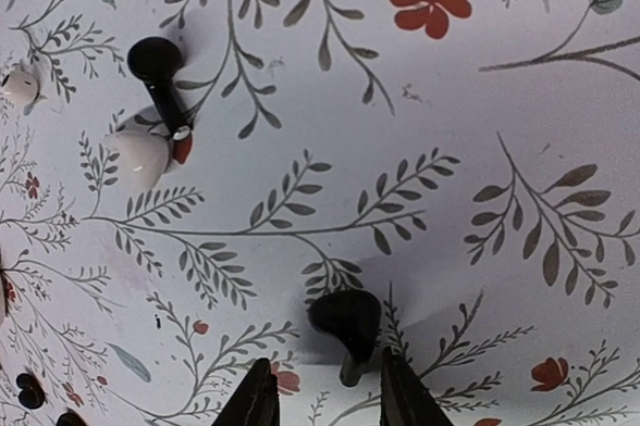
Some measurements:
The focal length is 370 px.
the black earbud at (347, 315) lateral position vs fingertips ... Right: 0.5 cm.
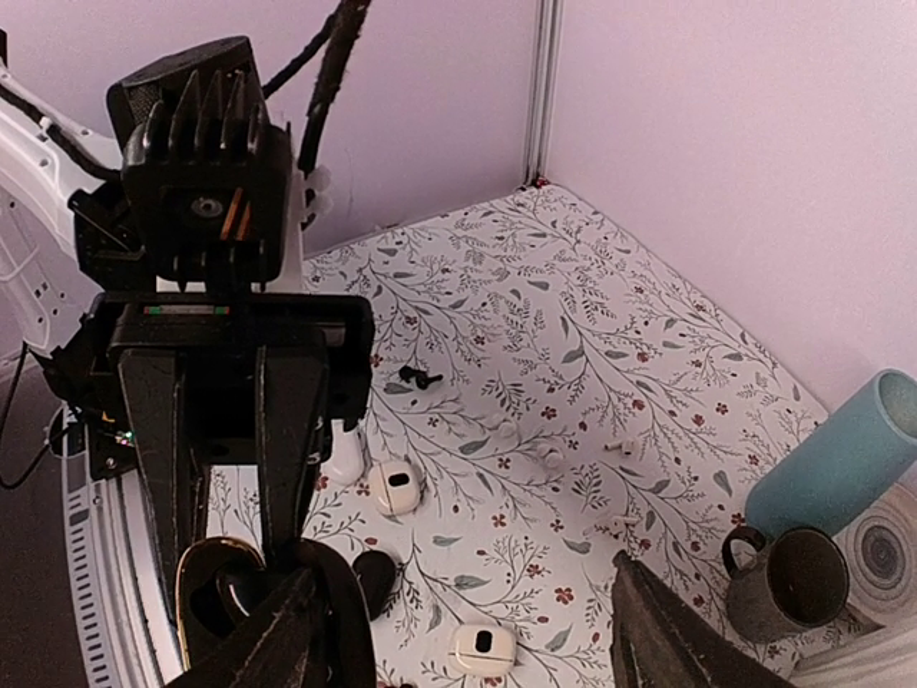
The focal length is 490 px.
the blue cup lateral position vs fingertips ... Right: 29.8 cm.
